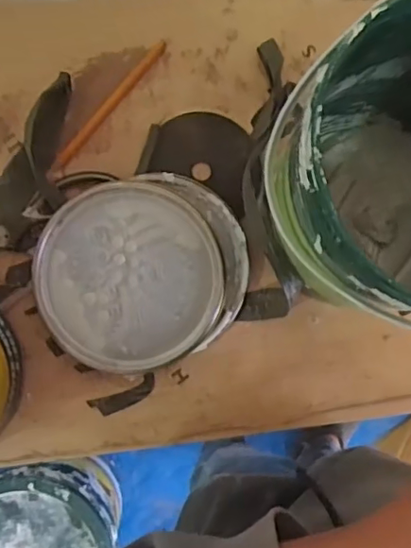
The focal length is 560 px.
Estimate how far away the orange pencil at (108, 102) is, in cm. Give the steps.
Opposite edges: (165, 41), (55, 167)
Real size across the view ≈ 14.2 cm
Size in pixels = √((165 - 55)² + (167 - 41)²) = 167 px
Distance = focal length × real size / size in pixels = 560 × 14.2 / 167 = 47.6 cm
